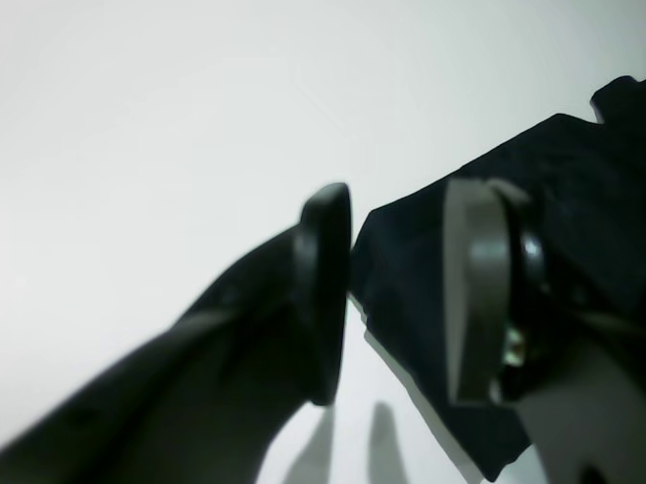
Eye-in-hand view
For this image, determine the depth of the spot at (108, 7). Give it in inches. 15.5
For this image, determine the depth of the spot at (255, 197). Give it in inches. 14.0
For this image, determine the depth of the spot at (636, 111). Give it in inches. 14.2
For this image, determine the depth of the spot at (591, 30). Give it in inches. 15.8
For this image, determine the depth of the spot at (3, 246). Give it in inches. 13.5
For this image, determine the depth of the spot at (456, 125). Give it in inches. 14.7
